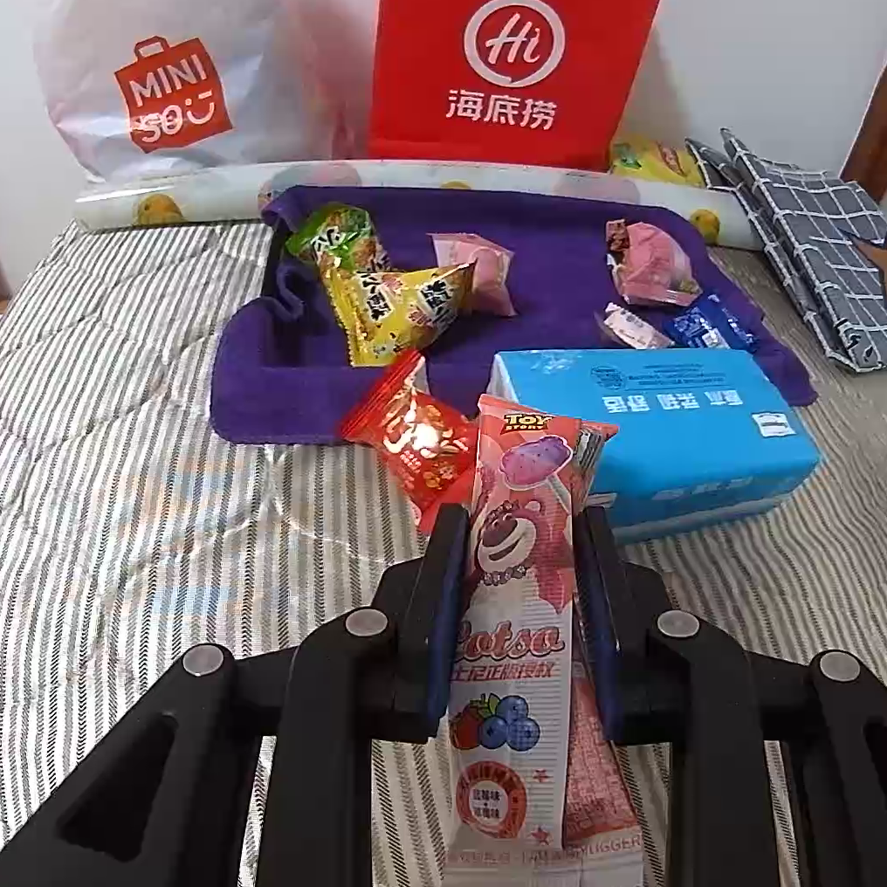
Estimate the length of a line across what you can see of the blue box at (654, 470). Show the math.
Real span ≈ 9.3 cm
Edges: (653, 349), (655, 536)
Span in the image = √((655 - 653)² + (536 - 349)²) = 187 px
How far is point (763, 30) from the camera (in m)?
0.515
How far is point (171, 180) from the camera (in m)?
0.340
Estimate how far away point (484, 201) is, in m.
0.418
